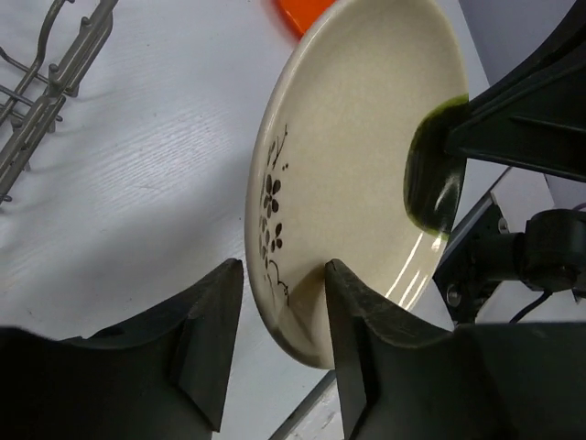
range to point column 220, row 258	11 inches
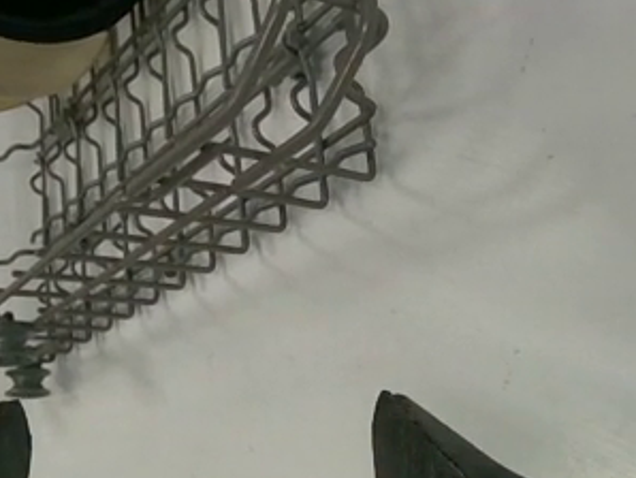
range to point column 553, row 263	11 inches
